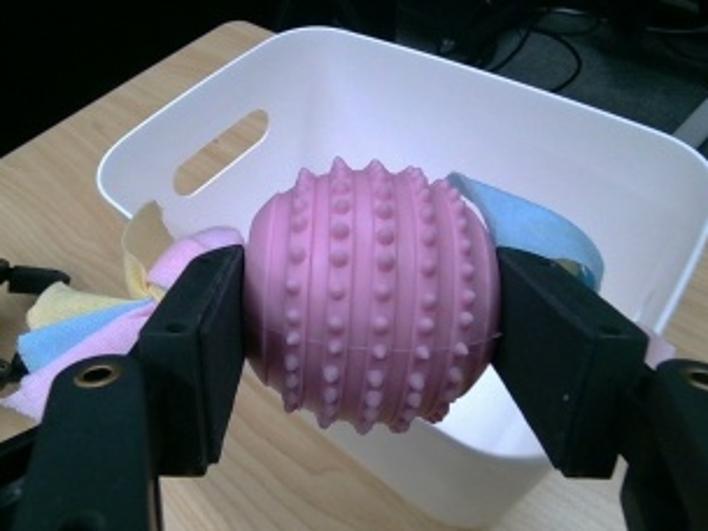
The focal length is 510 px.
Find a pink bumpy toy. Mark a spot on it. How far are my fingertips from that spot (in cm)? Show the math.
Where the fingertips would meet: pixel (367, 297), depth ≈ 11.2 cm
Pink bumpy toy: pixel (373, 275), depth ≈ 8.9 cm
Ahead = object depth - fingertip depth = 8.9 - 11.2 = -2.3 cm
Right of the fingertips ≈ -0.1 cm
Down from the fingertips ≈ -0.5 cm
Total distance = √(ahead² + right² + down²) = √((-2.3)² + (-0.1)² + (-0.5)²) = 2.4 cm
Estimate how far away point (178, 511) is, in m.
0.293
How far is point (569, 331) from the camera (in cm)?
7.5
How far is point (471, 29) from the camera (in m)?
1.549
